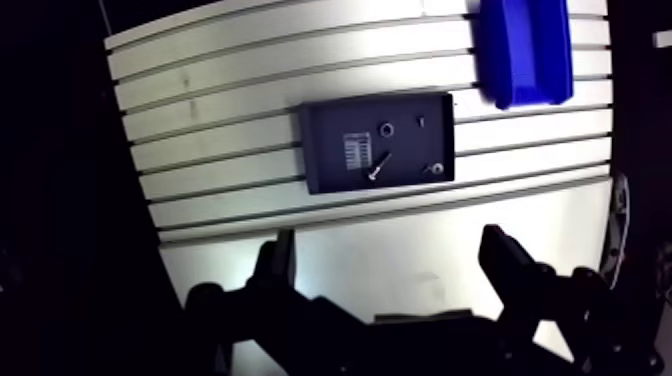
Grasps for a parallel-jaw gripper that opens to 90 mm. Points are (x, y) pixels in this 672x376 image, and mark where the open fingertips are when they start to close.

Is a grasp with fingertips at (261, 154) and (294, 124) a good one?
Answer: No

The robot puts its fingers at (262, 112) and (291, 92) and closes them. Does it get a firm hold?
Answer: No

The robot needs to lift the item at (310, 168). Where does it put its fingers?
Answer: [[296, 166], [322, 152]]

